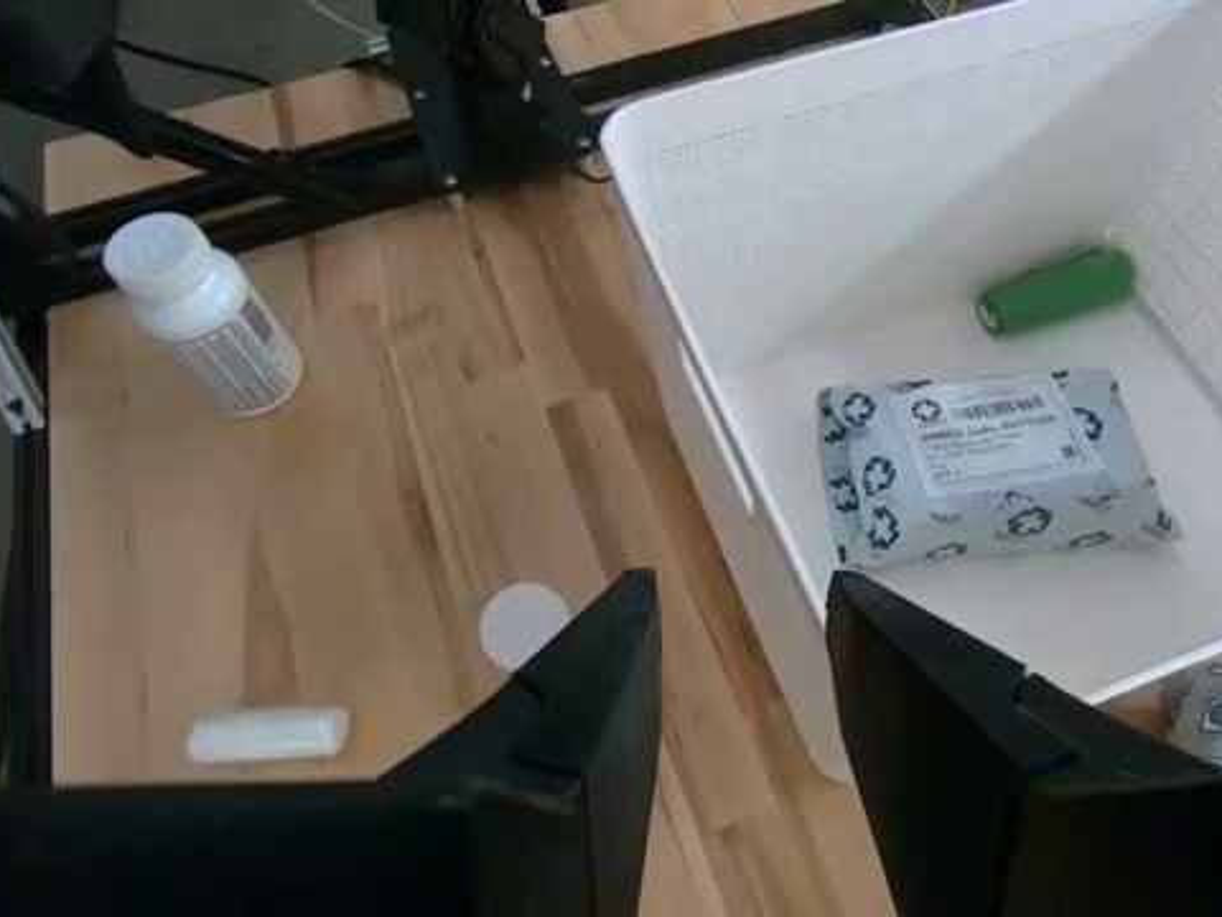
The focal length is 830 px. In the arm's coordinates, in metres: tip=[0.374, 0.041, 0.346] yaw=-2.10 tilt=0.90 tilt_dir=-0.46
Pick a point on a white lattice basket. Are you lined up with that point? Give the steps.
White lattice basket: pixel (874, 174)
Where the gripper would land, going straight down: (761, 859)
Offset right in the picture ~ 0.078 m
Offset up in the picture ~ 0.321 m
Picture right, in the arm's axes = (cos(yaw), sin(yaw)) = (cos(-2.10), sin(-2.10)) = (-0.505, -0.863)
Picture up, in the arm's axes = (-sin(yaw), cos(yaw)) = (0.863, -0.505)
Move = offset right * picture right + offset up * picture up = 0.078 * (-0.505, -0.863) + 0.321 * (0.863, -0.505) = (0.238, -0.229) m
New position = tip + move = (0.374, 0.041) + (0.238, -0.229) = (0.612, -0.188) m
Distance to move = sqrt(0.238**2 + (-0.229)**2) = 0.330 m
Lined up (within 0.02 m)? 0.330 >= 0.02, so no
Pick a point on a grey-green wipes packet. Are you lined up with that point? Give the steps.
Grey-green wipes packet: pixel (986, 467)
Where the gripper would land, going straight down: (761, 859)
Offset right in the picture ~ 0.135 m
Offset up in the picture ~ 0.195 m
Picture right, in the arm's axes = (cos(yaw), sin(yaw)) = (cos(-2.10), sin(-2.10)) = (-0.505, -0.863)
Picture up, in the arm's axes = (-sin(yaw), cos(yaw)) = (0.863, -0.505)
Move = offset right * picture right + offset up * picture up = 0.135 * (-0.505, -0.863) + 0.195 * (0.863, -0.505) = (0.100, -0.215) m
New position = tip + move = (0.374, 0.041) + (0.100, -0.215) = (0.474, -0.174) m
Distance to move = sqrt(0.100**2 + (-0.215)**2) = 0.237 m
Lined up (within 0.02 m)? 0.237 >= 0.02, so no
